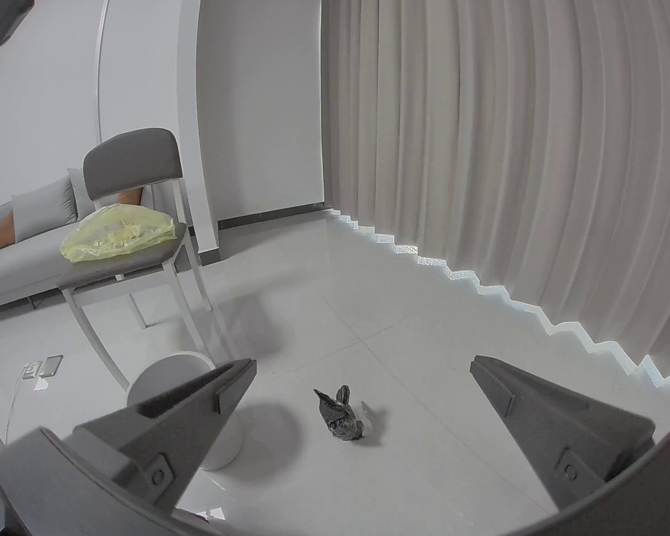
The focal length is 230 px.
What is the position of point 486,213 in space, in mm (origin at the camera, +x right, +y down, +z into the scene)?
(716, -250, 949)

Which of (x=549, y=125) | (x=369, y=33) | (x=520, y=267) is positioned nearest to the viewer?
(x=549, y=125)

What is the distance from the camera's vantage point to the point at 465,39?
67.5cm

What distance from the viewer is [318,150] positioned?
220.1 cm

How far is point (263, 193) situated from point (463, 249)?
1809mm

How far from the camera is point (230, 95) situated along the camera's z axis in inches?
64.50

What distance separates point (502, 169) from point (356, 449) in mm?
1101

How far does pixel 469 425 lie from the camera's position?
503 millimetres

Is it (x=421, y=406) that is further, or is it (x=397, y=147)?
(x=397, y=147)

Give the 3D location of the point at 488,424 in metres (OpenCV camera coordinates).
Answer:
(0.399, 0.438, 0.490)

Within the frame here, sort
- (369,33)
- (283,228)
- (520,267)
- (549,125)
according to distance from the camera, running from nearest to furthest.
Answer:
(549,125) < (520,267) < (369,33) < (283,228)

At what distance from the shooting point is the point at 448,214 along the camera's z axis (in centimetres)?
116.7

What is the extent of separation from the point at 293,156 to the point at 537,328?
2.286 meters

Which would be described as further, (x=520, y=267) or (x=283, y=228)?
(x=283, y=228)

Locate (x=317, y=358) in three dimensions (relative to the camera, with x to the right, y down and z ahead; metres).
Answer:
(-0.063, 0.309, 0.784)

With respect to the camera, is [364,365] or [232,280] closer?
[364,365]

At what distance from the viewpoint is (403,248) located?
1.523m

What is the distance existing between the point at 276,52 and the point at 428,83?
5.230ft

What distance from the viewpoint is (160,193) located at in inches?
44.85

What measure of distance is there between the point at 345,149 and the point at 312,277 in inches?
46.73

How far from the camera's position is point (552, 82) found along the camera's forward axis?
458mm

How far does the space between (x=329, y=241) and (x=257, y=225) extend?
846 mm

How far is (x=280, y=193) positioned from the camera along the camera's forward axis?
220.7cm
